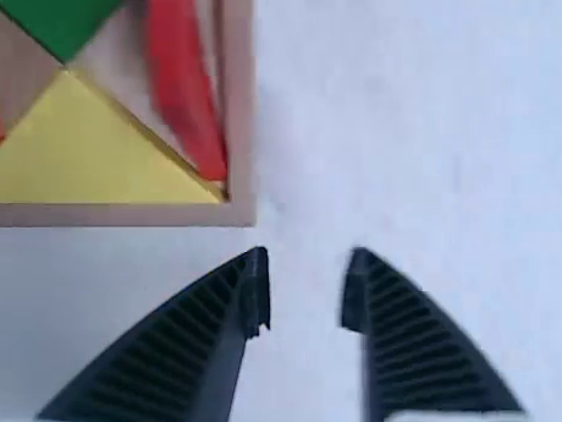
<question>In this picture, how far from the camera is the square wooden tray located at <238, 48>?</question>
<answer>Around 6.9 inches</answer>
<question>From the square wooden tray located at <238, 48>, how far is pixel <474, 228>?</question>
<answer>Around 4.2 inches</answer>
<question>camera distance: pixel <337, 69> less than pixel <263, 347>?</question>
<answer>Yes</answer>
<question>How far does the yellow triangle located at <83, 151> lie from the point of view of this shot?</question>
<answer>Around 7.6 inches</answer>
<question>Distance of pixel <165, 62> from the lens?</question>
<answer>Around 6.9 inches</answer>
